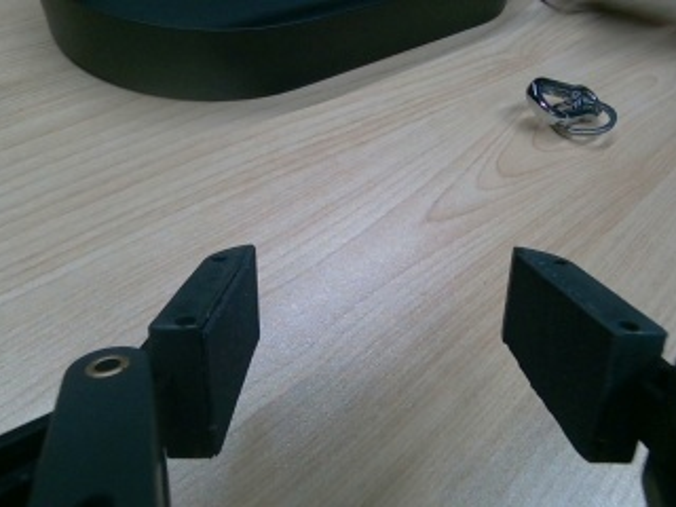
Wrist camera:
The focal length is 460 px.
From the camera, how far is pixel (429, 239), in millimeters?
161 mm
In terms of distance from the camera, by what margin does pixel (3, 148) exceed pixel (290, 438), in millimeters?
50 mm
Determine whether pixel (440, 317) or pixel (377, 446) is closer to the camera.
Pixel (377, 446)
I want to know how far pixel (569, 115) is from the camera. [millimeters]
208 mm
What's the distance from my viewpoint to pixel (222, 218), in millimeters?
156 mm
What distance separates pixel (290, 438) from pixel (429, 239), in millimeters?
82 mm
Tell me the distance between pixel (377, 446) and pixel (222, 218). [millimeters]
88 mm
